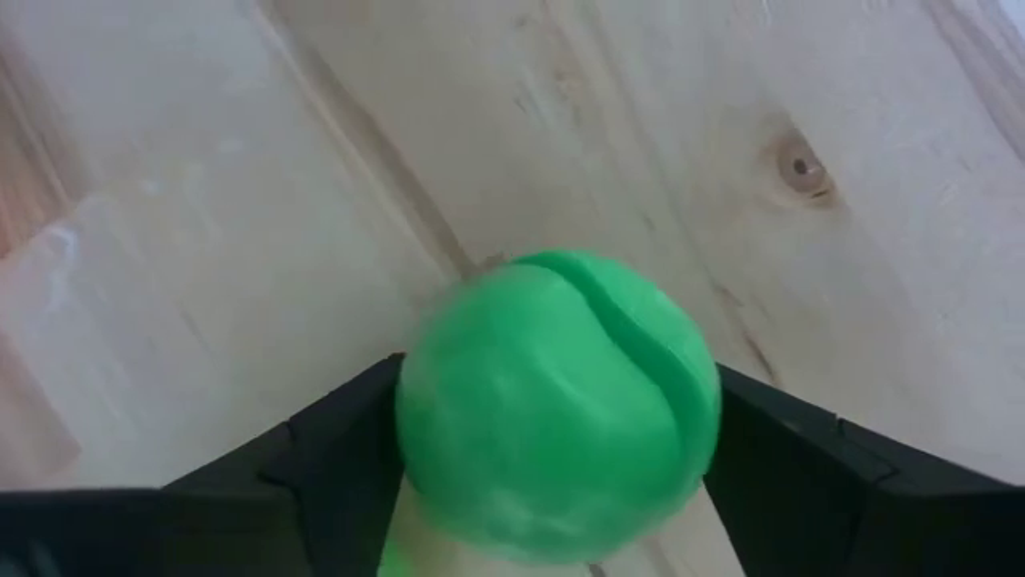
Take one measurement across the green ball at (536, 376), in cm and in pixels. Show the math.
True span ≈ 4.7 cm
Opposite edges: (480, 279), (630, 538)
Span in the image = √((630 - 480)² + (538 - 279)²) = 299 px
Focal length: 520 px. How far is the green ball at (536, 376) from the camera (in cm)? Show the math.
Depth = focal length · true span / span in the image = 520 · 4.7 / 299 = 8.2 cm
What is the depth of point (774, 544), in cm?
7.7
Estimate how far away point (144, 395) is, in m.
0.122
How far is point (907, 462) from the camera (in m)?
0.064
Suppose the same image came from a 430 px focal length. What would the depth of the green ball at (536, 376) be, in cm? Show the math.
Depth = focal length · true span / span in the image = 430 · 4.7 / 299 = 6.8 cm
